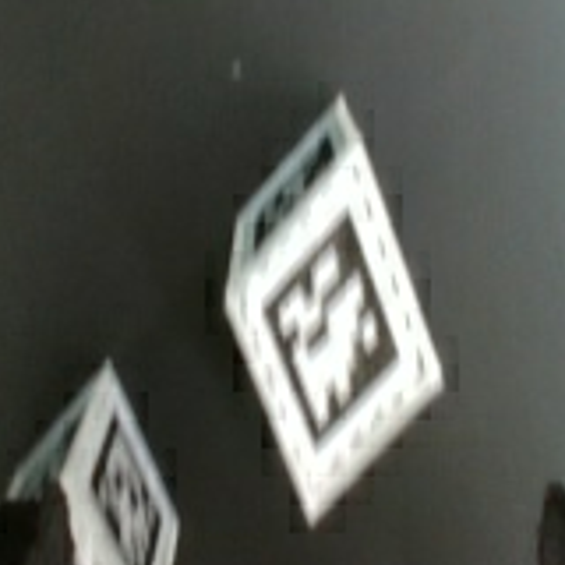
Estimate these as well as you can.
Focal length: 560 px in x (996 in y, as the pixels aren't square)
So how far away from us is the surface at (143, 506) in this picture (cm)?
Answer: 13.6
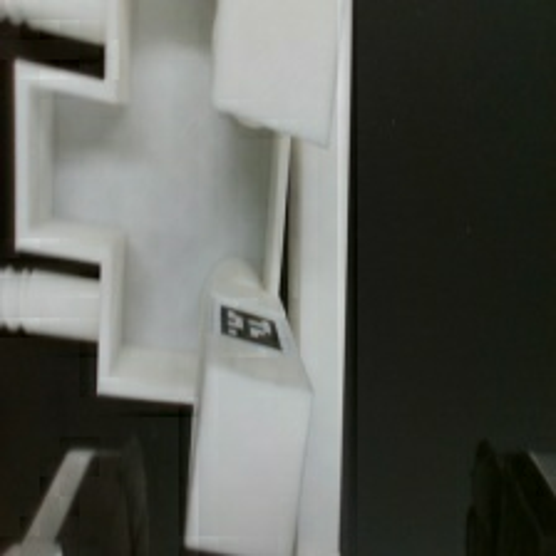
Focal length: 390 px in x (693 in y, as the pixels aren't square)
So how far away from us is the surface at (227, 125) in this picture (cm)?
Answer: 17.9
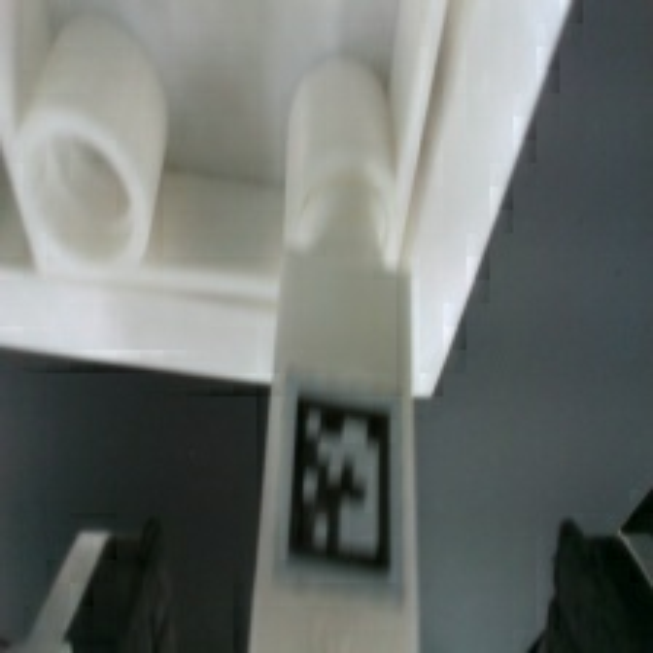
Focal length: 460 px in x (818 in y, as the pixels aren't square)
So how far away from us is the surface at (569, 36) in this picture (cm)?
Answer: 13.5
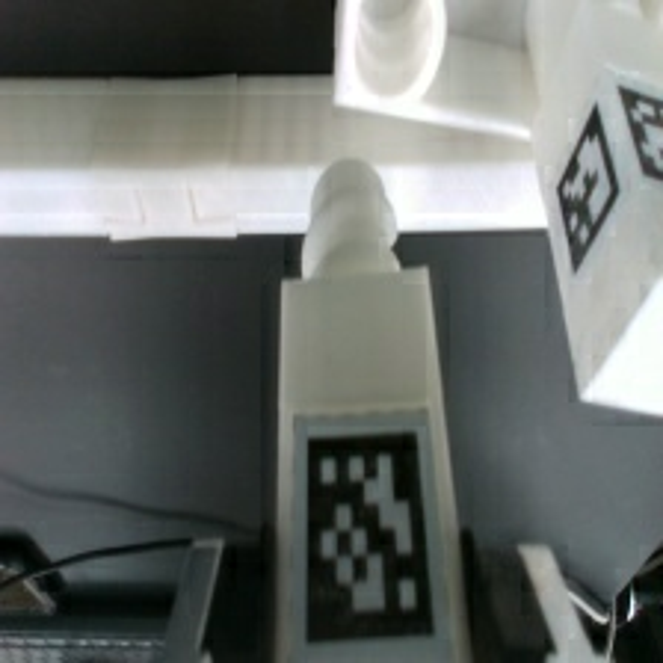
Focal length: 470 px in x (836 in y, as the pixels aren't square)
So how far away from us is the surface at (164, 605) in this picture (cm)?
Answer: 46.1
